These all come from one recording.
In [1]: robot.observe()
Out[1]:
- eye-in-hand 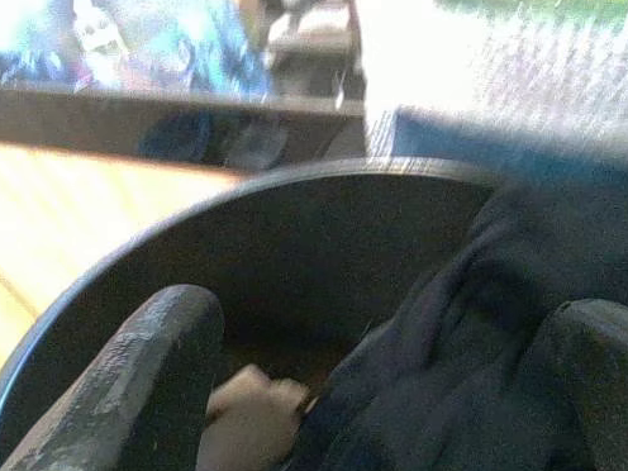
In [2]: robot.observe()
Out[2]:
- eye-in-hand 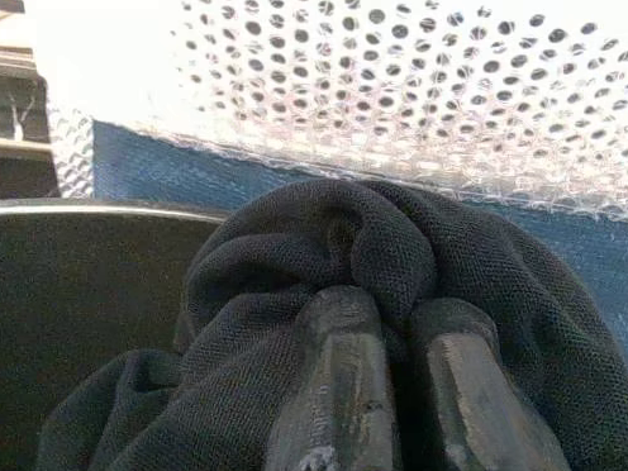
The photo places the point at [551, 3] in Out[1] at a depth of 8.2 inches.
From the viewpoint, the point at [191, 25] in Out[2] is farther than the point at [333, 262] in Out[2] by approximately 2.2 inches.
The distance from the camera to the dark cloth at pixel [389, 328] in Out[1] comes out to 10.2 inches.
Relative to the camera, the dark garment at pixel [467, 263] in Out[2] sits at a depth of 3.8 inches.
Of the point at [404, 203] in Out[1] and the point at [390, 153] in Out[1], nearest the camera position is the point at [404, 203] in Out[1].
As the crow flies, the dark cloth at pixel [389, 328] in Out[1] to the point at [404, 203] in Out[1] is 3.2 inches.
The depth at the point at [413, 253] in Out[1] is 12.4 inches.
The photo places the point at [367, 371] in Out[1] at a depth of 9.8 inches.
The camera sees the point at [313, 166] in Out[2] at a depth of 7.3 inches.
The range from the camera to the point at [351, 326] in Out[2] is 3.2 inches.
